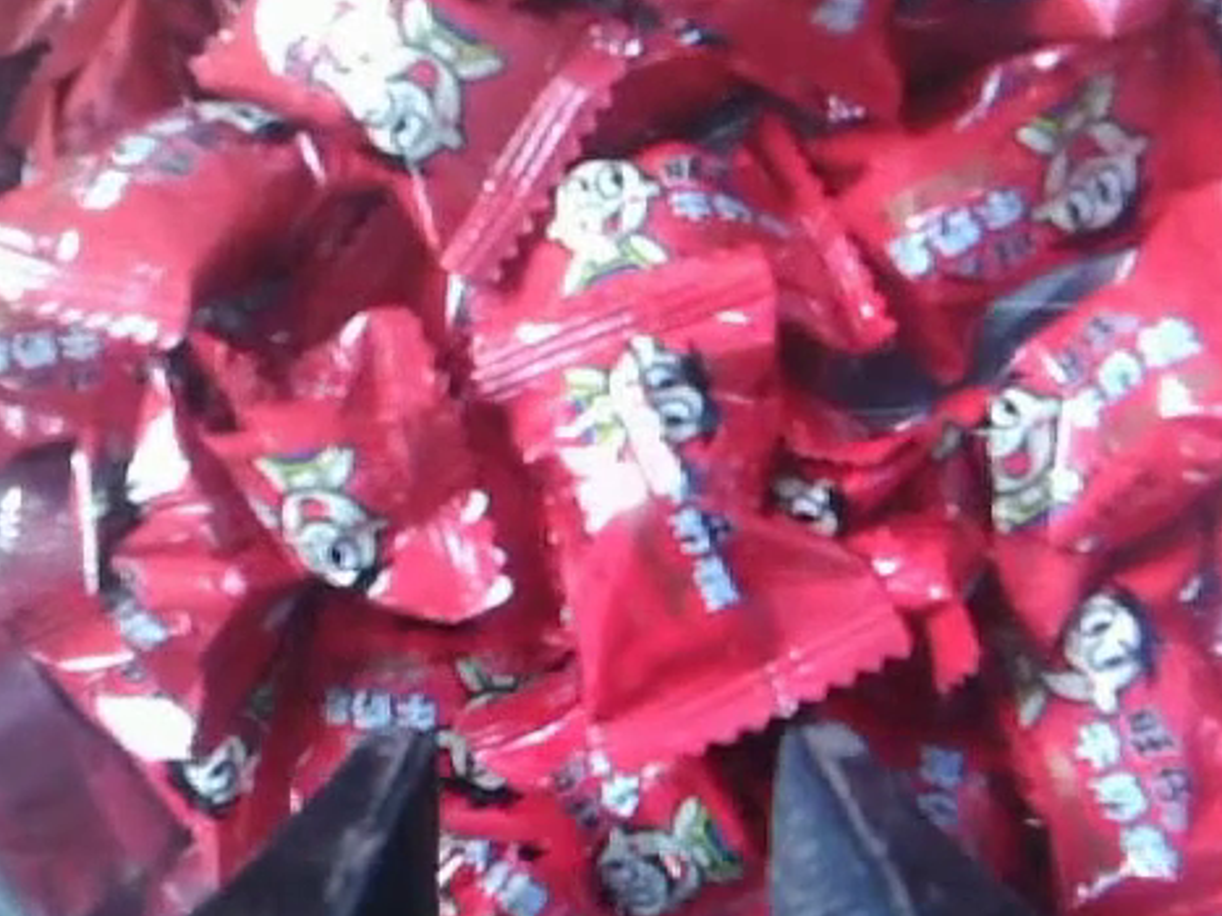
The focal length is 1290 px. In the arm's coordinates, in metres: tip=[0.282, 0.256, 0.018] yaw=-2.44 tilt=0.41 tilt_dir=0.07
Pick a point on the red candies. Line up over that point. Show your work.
Red candies: pixel (658, 461)
Spot straight below the gripper: (631, 787)
Error right in the picture ≈ 0.004 m
Error up in the picture ≈ 0.033 m
Picture right, in the arm's axes = (cos(yaw), sin(yaw)) = (cos(-2.44), sin(-2.44)) = (-0.764, -0.645)
Picture up, in the arm's axes = (-sin(yaw), cos(yaw)) = (0.645, -0.764)
Move = error right · picture right + error up · picture up = 0.004 · (-0.764, -0.645) + 0.033 · (0.645, -0.764) = (0.018, -0.028) m
Target = tip + move = (0.282, 0.256) + (0.018, -0.028) = (0.300, 0.228) m
Distance to move = √(0.018² + (-0.028)²) = 0.033 m
Lined up before moving (within 0.02 m)? 0.033 ≥ 0.02, so no
